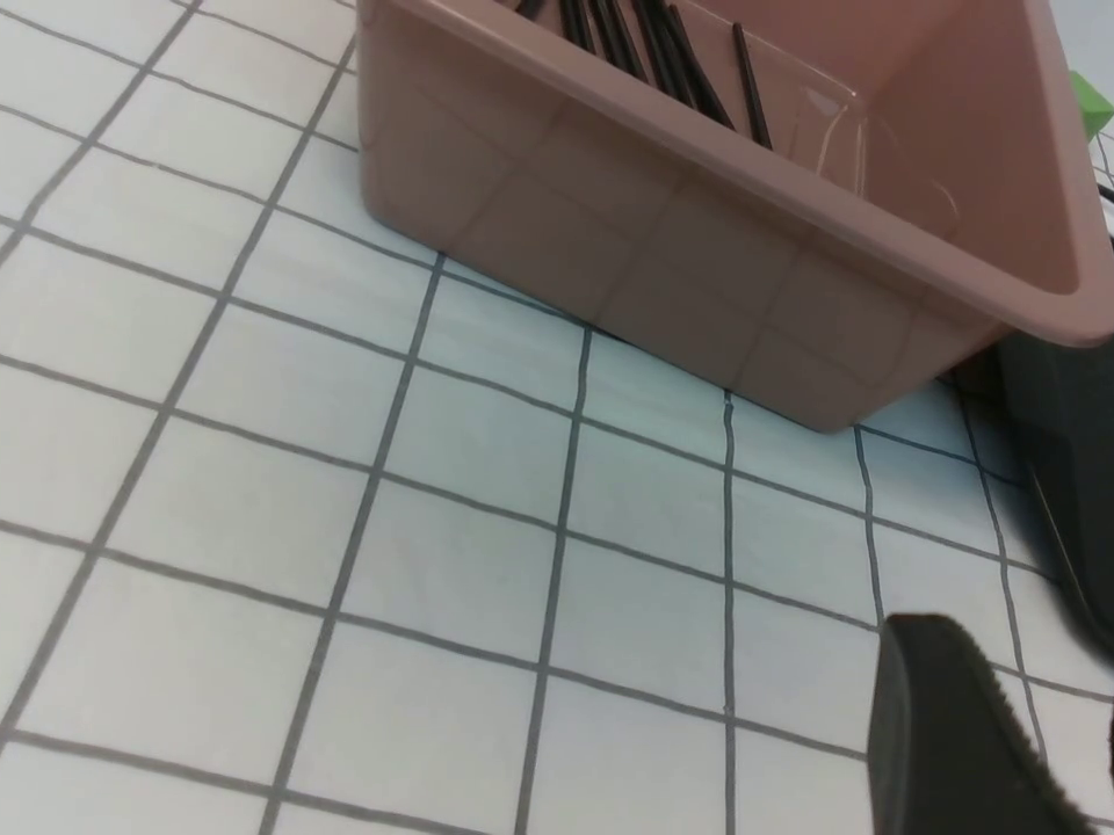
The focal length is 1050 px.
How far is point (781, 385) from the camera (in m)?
0.328
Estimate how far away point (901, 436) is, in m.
0.365
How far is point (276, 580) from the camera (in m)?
0.236
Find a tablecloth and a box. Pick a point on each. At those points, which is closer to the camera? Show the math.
Tablecloth: at (239, 407), depth: about 26.0 cm
Box: at (702, 267), depth: about 29.2 cm
Comparison: 26.0 < 29.2
Answer: tablecloth
